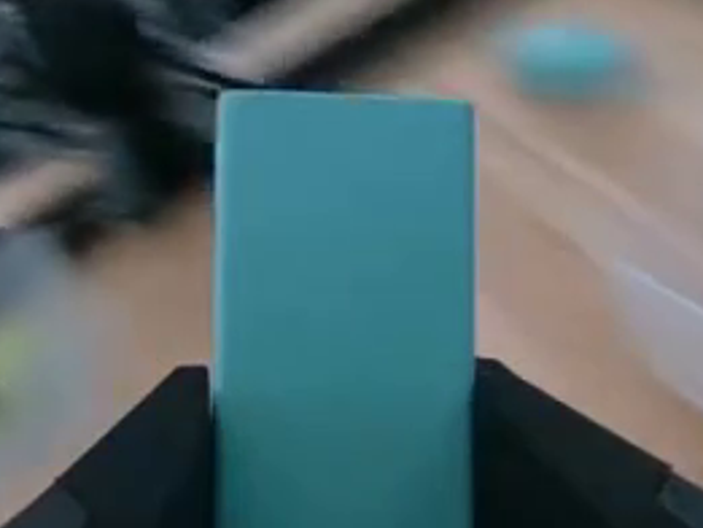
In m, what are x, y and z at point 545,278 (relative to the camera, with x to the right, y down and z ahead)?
(0.097, 0.007, 0.452)

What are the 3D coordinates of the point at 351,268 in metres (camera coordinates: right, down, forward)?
(0.000, 0.000, 0.093)

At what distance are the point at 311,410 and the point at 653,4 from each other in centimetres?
56.6

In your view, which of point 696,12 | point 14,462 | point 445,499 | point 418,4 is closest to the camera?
point 445,499

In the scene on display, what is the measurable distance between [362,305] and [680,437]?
0.30 metres

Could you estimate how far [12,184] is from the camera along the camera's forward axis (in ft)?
2.54

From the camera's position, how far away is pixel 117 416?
1.651ft

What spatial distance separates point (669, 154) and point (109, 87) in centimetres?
37.2

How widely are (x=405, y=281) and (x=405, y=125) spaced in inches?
0.67

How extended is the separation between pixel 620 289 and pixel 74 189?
0.46 m

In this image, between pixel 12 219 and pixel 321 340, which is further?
pixel 12 219

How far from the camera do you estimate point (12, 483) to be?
479mm

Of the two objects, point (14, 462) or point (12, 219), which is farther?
point (12, 219)

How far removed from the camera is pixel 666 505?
2.81 inches

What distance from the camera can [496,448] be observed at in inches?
3.50

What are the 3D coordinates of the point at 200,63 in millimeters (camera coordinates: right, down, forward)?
(-121, -159, 674)

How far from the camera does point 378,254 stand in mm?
93

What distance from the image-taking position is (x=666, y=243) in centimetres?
43.7

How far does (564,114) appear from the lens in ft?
1.78

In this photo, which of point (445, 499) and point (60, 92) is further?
point (60, 92)

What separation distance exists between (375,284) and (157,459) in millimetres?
30

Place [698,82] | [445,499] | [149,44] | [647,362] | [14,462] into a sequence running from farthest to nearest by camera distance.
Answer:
[149,44] > [698,82] > [14,462] > [647,362] > [445,499]

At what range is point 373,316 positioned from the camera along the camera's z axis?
9.3cm
